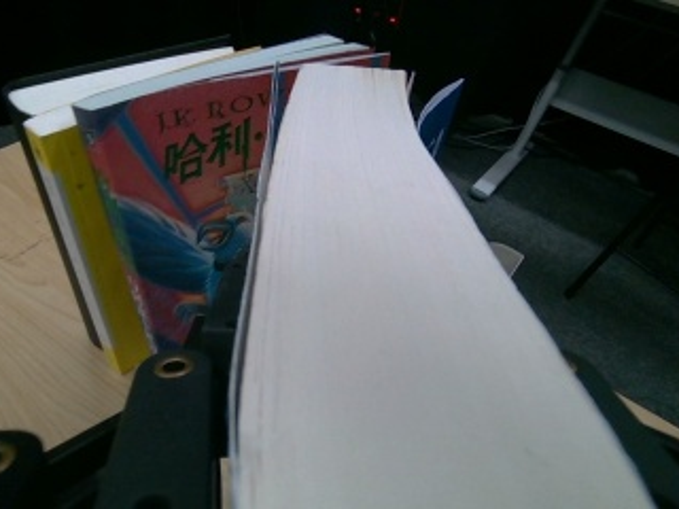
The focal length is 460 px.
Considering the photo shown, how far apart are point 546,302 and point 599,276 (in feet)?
0.837

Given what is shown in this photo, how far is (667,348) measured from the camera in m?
1.370

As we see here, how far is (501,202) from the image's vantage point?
1711 millimetres

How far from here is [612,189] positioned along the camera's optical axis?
6.220 feet

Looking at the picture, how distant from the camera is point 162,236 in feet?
0.755

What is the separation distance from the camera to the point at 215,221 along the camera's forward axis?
254mm

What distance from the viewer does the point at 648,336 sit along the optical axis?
138.6 centimetres

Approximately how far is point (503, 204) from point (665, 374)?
699 mm

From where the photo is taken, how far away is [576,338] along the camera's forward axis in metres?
1.331

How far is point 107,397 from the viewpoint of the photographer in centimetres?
33.2

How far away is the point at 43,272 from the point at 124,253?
9.13 inches

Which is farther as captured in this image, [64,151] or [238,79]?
[238,79]

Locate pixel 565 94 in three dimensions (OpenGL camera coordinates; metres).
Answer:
(0.815, 0.582, -1.744)

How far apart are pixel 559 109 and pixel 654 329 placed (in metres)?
0.957

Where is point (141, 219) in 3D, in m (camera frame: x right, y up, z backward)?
(-0.096, 0.017, -0.216)

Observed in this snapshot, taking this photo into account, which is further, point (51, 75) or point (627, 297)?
point (627, 297)

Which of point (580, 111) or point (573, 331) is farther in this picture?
point (580, 111)
